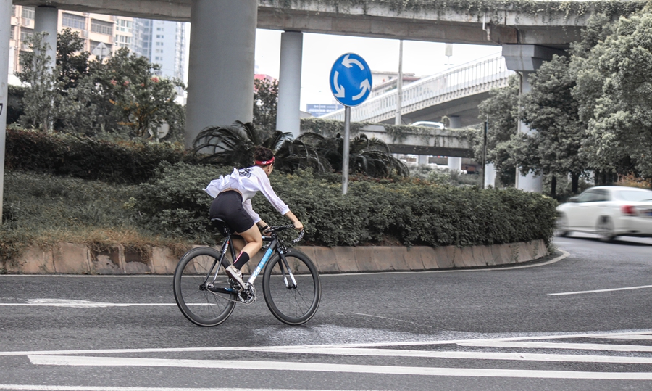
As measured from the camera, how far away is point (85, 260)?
1029cm

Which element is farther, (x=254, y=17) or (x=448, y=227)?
(x=254, y=17)

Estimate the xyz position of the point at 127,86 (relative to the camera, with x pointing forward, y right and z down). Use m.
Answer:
(33.25, -8.19, -4.49)

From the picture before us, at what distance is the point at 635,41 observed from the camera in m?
33.2

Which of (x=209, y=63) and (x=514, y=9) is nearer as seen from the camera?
(x=209, y=63)

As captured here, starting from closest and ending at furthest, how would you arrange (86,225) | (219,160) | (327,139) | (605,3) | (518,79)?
(86,225) < (219,160) < (327,139) < (605,3) < (518,79)

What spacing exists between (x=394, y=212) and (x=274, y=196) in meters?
5.99

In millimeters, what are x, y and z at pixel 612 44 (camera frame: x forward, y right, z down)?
(34469, 12279, -6458)

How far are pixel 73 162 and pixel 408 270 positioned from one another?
30.2 feet

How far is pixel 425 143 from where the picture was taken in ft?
218

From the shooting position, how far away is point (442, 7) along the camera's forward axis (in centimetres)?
4303

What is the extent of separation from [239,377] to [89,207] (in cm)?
784

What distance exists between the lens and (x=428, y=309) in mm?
8727

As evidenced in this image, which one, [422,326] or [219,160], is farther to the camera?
[219,160]

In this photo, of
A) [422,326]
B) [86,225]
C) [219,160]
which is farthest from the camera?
[219,160]

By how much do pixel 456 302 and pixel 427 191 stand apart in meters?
5.08

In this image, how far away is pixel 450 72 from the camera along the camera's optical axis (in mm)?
68125

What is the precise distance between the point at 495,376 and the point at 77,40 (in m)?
55.0

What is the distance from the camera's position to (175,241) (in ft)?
36.2

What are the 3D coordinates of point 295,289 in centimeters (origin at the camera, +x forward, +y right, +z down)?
(741, -28, 86)

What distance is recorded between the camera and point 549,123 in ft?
150

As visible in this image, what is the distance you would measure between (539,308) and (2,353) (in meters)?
5.83

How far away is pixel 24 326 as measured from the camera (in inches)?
259
